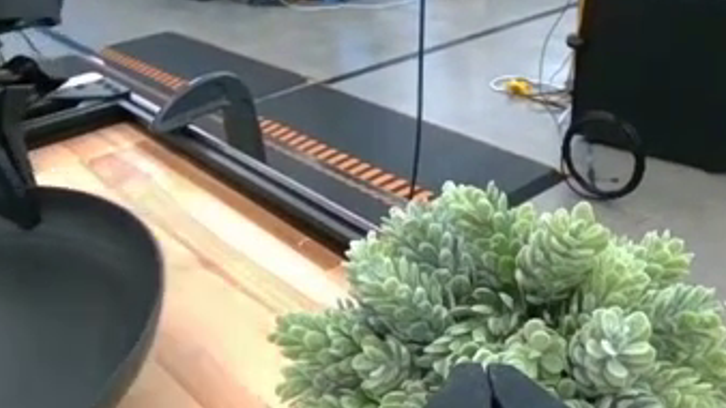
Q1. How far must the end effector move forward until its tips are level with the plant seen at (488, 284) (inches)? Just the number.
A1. 4.0

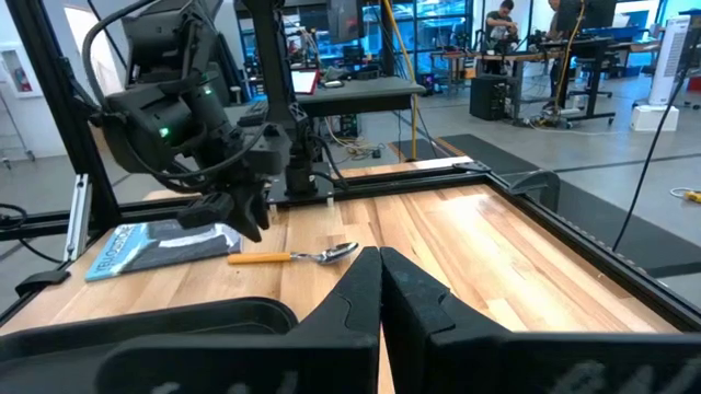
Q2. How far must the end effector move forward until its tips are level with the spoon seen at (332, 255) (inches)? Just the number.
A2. 13.1

